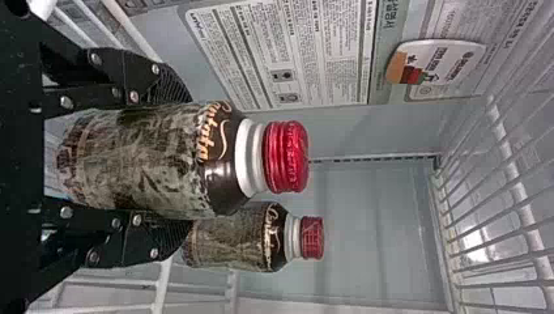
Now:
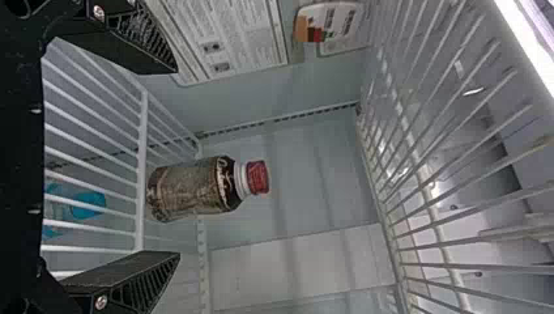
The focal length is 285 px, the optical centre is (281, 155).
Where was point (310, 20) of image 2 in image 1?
[410, 58]
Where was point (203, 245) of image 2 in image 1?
[231, 289]
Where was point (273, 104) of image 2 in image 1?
[337, 143]
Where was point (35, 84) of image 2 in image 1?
on the gripper
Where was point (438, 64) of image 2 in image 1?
out of view
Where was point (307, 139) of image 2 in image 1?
[368, 187]
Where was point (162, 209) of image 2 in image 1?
[194, 257]
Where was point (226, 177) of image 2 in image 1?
[275, 232]
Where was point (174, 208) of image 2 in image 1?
[208, 258]
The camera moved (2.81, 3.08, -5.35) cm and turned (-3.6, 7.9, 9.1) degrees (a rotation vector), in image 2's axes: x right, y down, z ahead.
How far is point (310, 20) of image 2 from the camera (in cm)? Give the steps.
In image 1: (410, 58)
Lens distortion: small
With the camera's turn undone = (410, 58) rotated by (3.6, -7.9, -9.1) degrees = (350, 27)
Shift in x = 350 - 310 = 40 px
Pixels from centre = 350 - 281 = 69 px
Depth = (focal length · move right - pixels from centre · move ahead) / shift = (285 · 2.81 - 69 · (-5.35)) / 40 = (800.85 - (-369.15)) / 40 = 1170 / 40 = 29.2 cm
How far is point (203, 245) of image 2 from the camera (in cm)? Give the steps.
In image 1: (231, 289)
Lens distortion: small
With the camera's turn undone = (231, 289) rotated by (3.6, -7.9, -9.1) degrees = (212, 281)
Shift in y = 281 - 245 = 36 px
Pixels from centre = 281 - 155 = 126 px
Depth = (focal length · move down - pixels from centre · move ahead) / shift = (285 · 3.08 - 126 · (-5.35)) / 36 = (877.8 - (-674.1)) / 36 = 1551.9 / 36 = 43.1 cm
